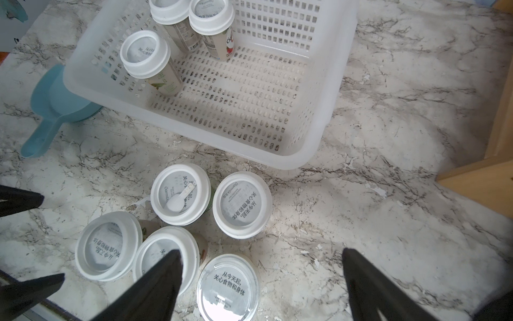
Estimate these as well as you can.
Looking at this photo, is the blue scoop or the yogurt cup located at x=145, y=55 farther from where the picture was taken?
The blue scoop is further away.
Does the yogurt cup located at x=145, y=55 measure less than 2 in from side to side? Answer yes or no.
No
